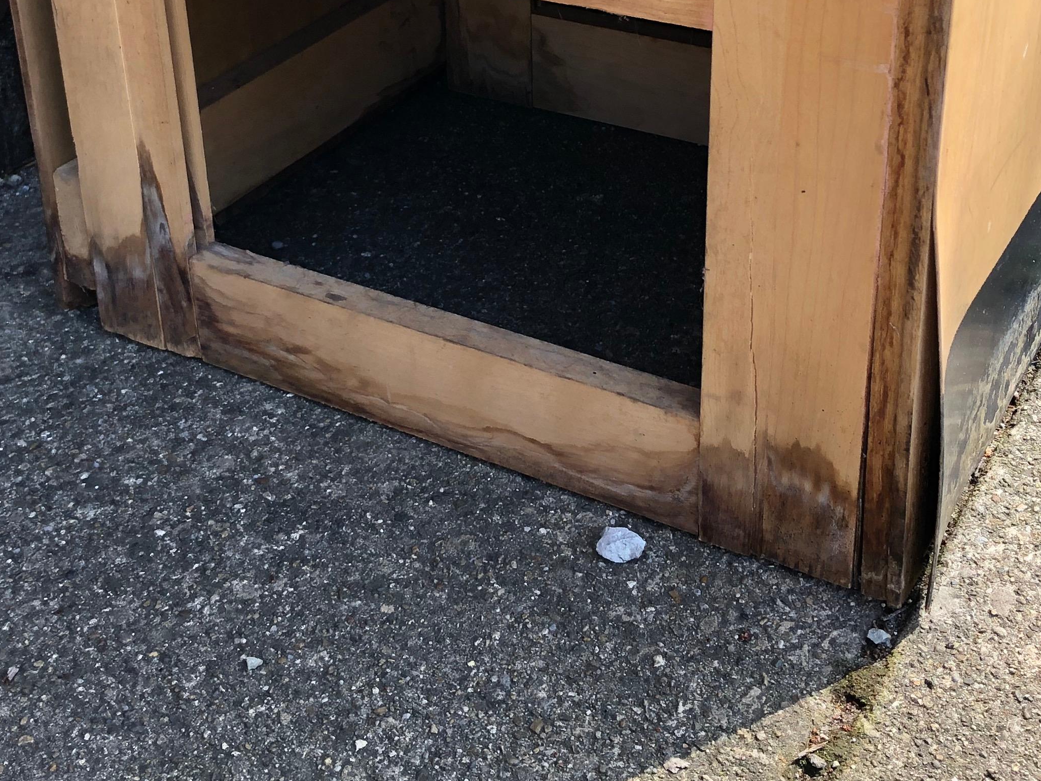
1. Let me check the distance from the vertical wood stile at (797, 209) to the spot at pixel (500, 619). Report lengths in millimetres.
229
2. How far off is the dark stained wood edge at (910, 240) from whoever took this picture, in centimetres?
100.9
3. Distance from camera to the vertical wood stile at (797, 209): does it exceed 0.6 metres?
yes
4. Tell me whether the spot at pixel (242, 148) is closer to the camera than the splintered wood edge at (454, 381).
no
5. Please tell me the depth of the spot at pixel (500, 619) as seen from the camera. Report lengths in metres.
1.069
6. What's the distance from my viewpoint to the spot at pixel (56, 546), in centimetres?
112.2
